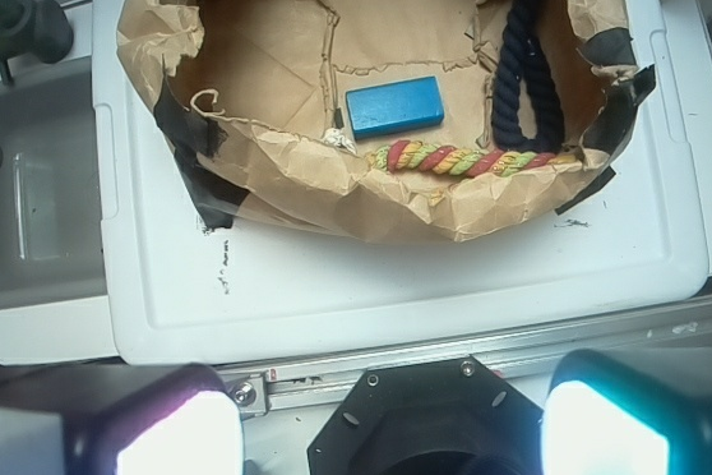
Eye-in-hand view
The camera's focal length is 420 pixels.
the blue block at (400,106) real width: 3 centimetres.
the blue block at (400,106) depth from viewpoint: 28 centimetres.
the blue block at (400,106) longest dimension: 6 centimetres.
